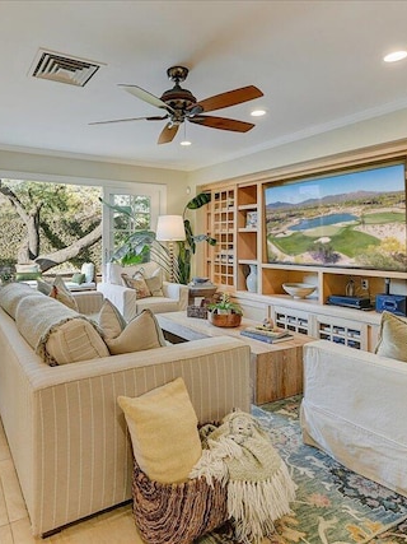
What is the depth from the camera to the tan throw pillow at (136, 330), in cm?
190.6
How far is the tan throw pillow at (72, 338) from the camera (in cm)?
173.6
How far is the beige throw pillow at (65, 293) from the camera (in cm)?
293.6
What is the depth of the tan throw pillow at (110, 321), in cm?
200.0
